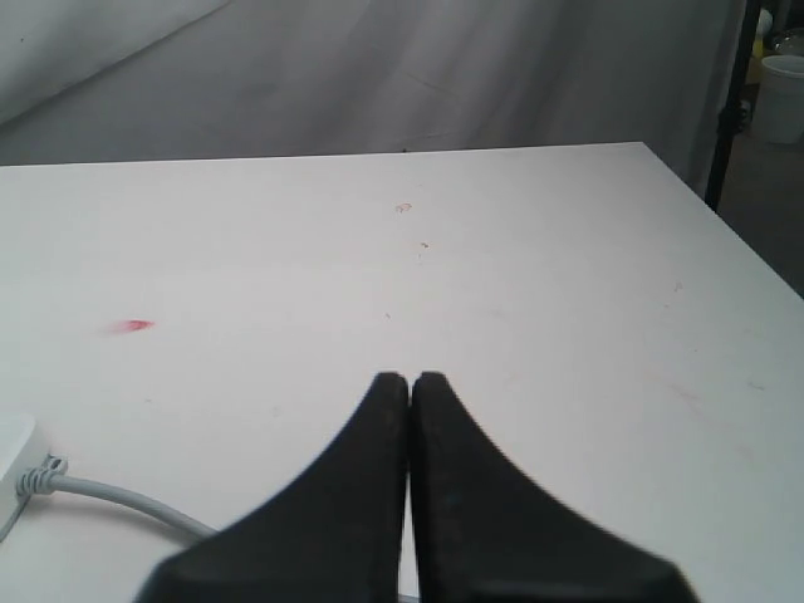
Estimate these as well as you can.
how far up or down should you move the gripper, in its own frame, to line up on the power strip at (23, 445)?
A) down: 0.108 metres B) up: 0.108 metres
A
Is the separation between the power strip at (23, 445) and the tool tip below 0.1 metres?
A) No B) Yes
A
